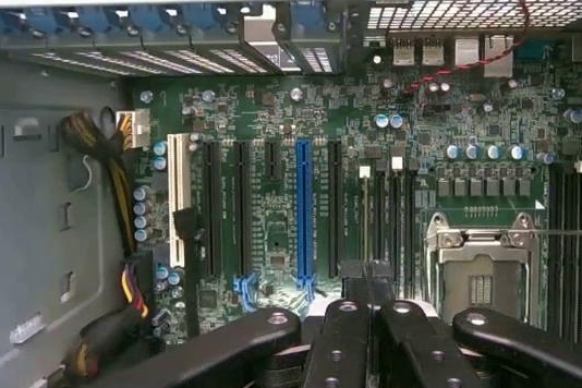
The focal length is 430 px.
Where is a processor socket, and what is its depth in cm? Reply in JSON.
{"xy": [477, 267], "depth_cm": 28.0}
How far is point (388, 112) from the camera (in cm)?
28.2
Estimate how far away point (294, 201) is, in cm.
28.5
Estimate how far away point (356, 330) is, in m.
0.094
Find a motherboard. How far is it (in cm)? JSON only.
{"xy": [305, 174], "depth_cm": 27.7}
